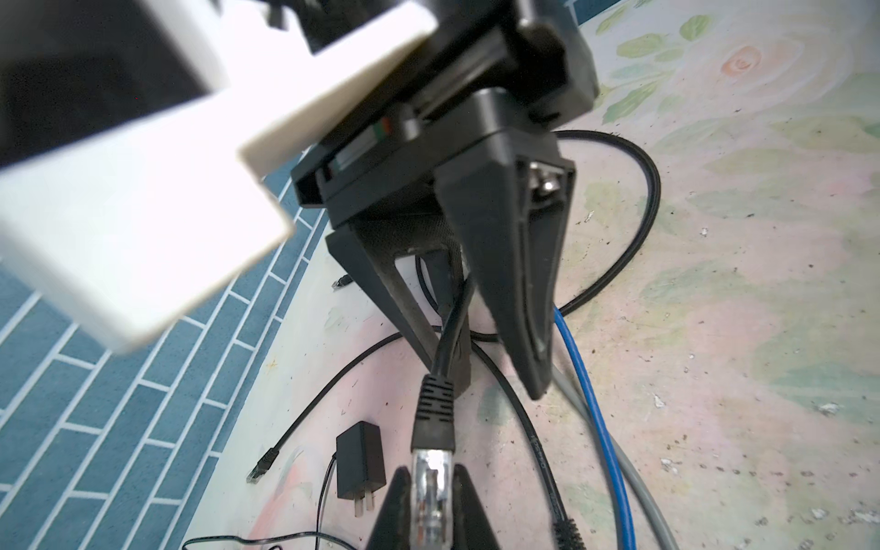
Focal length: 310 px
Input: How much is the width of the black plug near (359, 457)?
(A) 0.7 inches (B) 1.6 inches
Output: B
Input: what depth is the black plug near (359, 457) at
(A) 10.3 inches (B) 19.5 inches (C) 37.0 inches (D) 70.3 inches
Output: A
